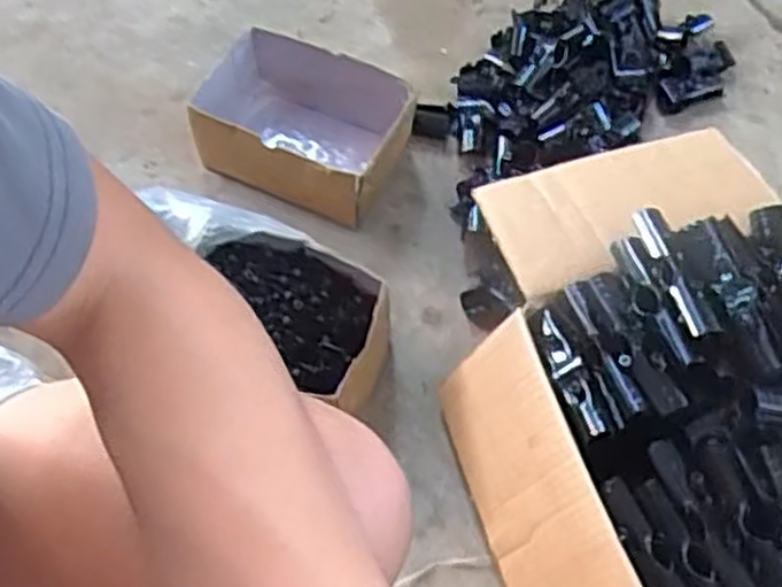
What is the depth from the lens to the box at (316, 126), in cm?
93.2
